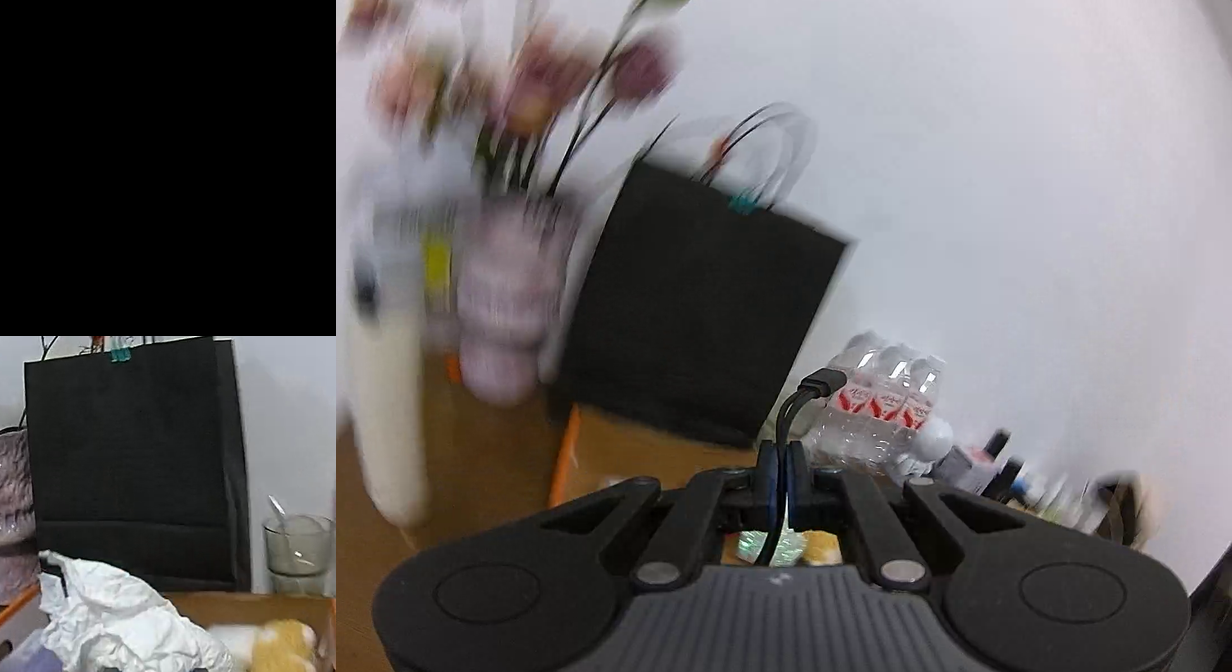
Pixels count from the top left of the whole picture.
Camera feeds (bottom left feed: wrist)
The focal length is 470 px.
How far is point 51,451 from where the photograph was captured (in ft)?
1.81

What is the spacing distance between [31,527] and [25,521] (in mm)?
12

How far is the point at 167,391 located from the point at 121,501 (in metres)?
0.14

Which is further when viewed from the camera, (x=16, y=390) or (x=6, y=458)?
(x=16, y=390)

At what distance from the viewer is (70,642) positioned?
14.0 centimetres

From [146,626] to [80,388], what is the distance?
0.43 m

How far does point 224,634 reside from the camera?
418 mm

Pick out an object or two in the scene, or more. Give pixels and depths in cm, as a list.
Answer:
- black paper bag (135, 467): 52.0 cm
- crumpled white paper (129, 619): 14.3 cm
- spoon (279, 508): 58.9 cm

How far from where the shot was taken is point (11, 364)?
25.57 inches

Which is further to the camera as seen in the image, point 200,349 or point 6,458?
point 6,458

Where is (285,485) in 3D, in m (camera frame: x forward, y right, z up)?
(0.580, 0.147, 0.026)

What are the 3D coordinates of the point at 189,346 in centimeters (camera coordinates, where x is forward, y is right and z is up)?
(46.0, 2.2, 16.1)

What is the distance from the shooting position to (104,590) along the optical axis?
0.487 ft

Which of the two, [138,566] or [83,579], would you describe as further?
[138,566]

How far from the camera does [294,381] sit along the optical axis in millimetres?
540

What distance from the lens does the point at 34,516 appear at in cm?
57.7

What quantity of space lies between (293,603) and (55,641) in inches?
13.35

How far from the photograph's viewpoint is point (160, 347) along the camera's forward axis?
0.48m
